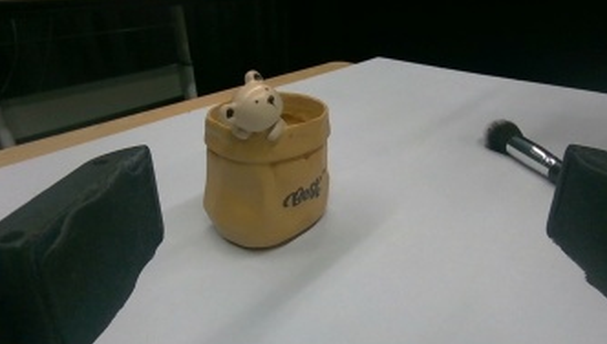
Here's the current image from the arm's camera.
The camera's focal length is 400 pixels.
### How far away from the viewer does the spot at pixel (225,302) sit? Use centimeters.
21.3 centimeters

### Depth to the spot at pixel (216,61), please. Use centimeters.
233.0 centimeters

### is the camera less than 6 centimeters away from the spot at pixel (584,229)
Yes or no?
no

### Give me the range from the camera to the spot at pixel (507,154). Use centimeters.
36.2 centimeters

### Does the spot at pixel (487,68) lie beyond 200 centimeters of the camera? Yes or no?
no

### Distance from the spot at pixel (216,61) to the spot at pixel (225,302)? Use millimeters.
2279 millimeters

